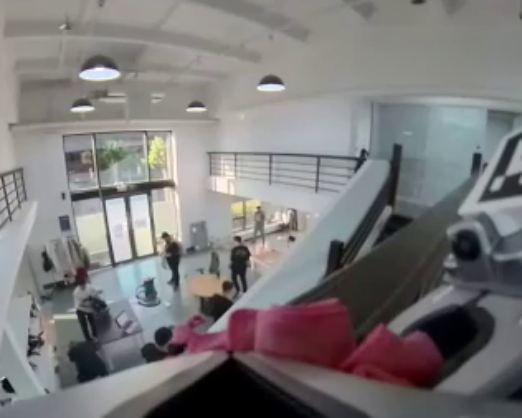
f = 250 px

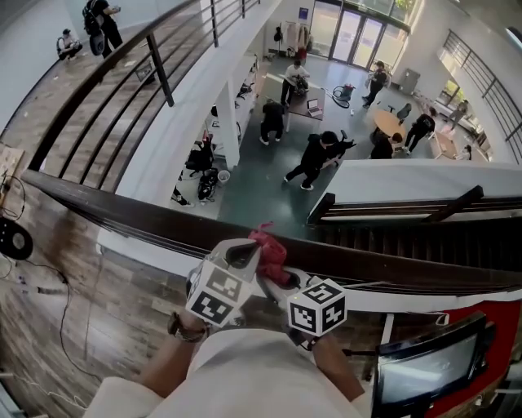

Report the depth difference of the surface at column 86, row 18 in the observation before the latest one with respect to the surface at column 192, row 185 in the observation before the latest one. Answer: -17.3 feet.
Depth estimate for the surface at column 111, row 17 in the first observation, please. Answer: 10.5 feet.
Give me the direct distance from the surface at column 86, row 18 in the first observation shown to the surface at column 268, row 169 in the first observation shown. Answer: 17.1 feet.
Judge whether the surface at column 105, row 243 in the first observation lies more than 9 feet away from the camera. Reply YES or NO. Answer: YES.
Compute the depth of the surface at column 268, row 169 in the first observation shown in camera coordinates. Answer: 21.9 feet.
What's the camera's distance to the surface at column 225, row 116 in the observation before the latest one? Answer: 24.9 feet.
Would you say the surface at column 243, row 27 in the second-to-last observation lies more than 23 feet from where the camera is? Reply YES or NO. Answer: NO.
